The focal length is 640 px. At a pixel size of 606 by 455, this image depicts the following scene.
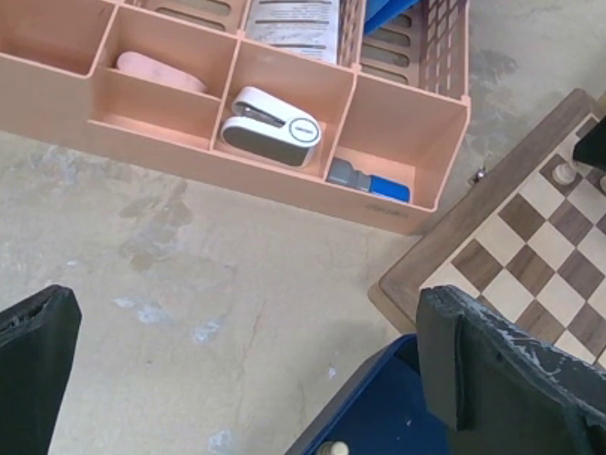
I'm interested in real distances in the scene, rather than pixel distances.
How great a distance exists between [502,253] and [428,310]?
346 mm

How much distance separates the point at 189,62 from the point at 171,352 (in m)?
0.191

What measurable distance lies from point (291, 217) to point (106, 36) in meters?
0.176

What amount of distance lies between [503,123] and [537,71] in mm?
82

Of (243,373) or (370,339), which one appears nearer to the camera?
(243,373)

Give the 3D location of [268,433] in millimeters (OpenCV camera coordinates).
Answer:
(-21, 126, 402)

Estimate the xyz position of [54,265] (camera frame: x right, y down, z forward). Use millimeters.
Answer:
(-158, 24, 407)

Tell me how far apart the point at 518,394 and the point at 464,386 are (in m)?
0.028

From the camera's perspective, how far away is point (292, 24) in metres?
0.505

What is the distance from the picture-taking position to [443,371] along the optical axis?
5.36 inches

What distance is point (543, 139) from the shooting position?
1.737 feet

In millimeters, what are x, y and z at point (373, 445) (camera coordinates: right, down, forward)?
(44, 137, 414)

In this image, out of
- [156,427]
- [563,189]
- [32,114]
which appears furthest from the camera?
[563,189]

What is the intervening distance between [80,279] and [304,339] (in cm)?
15.0

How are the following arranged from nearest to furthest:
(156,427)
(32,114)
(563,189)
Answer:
(156,427)
(32,114)
(563,189)

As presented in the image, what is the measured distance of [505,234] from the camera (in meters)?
0.480

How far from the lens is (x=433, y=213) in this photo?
1.486 ft

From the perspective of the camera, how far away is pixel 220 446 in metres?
0.392

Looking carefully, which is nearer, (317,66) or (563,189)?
(317,66)

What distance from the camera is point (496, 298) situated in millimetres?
456

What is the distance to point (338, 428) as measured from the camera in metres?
0.412

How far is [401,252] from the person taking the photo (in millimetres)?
479
